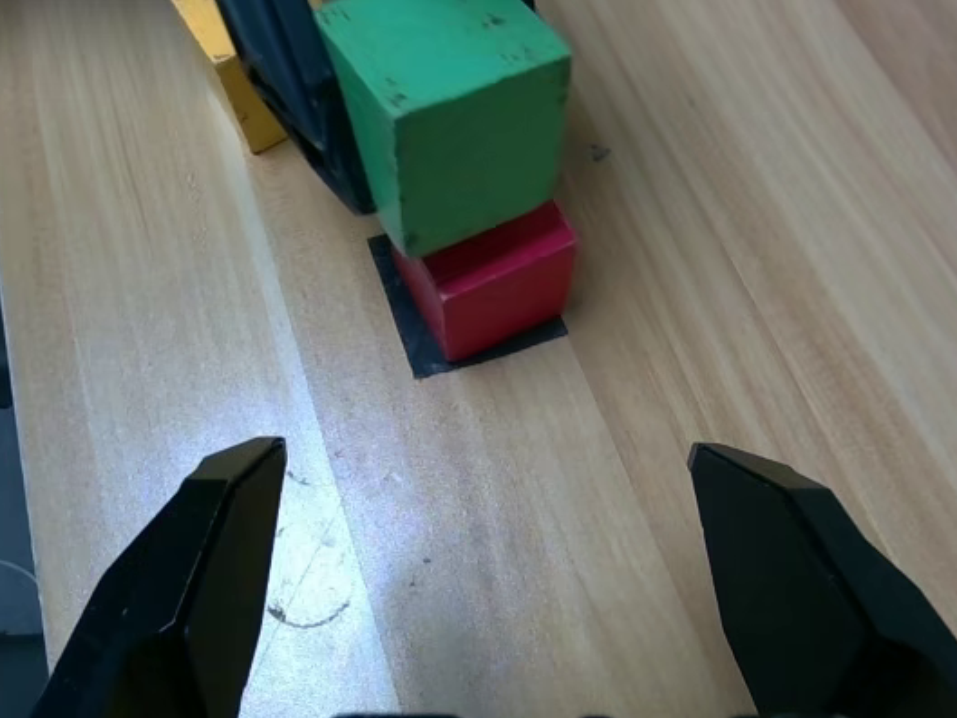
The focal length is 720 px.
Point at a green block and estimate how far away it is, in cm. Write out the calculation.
Pixel: (456, 82)
Edges: (355, 135), (569, 67)
Span in the image = sqrt((569 - 355)^2 + (135 - 67)^2) = 225 px
True span ≈ 4.6 cm
Distance = focal length * true span / span in the image = 720 * 4.6 / 225 = 14.7 cm
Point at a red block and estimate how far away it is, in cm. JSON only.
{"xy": [496, 284], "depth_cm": 18.6}
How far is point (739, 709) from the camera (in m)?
0.180
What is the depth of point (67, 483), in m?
0.214
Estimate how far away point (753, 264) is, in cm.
22.2
